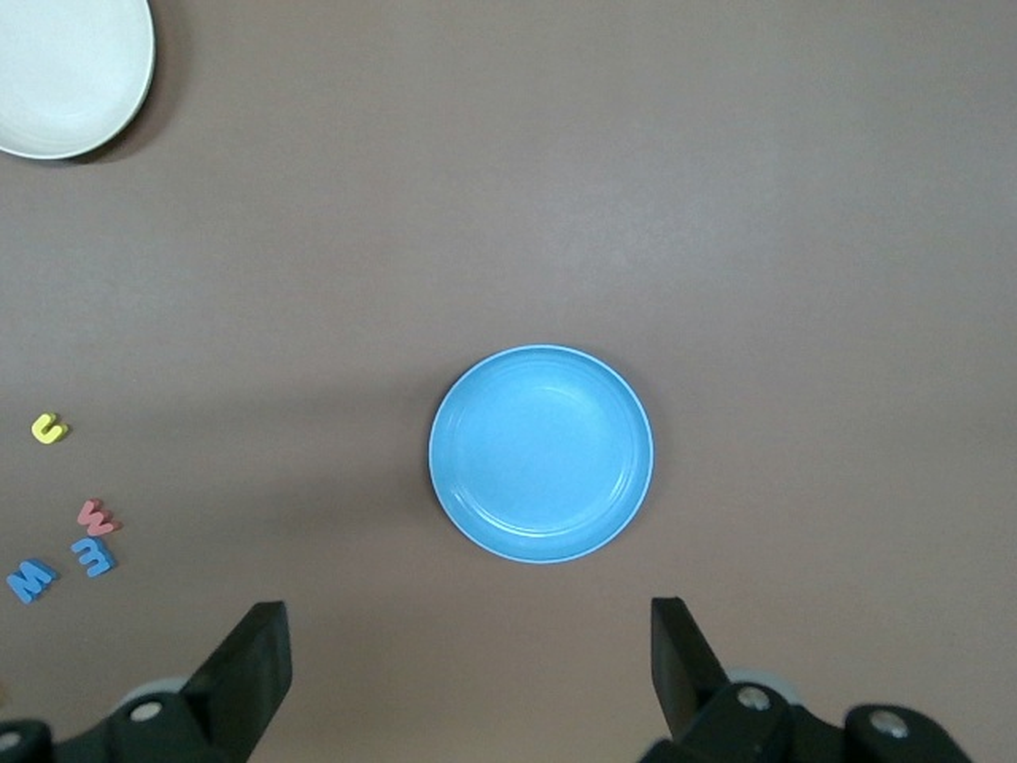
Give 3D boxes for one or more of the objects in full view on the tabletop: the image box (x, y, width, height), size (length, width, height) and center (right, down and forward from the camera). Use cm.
1. blue plate: [429, 345, 224, 218]; [19.3, 19.2, 1.9]; [2.9, 6.6, 55.7] cm

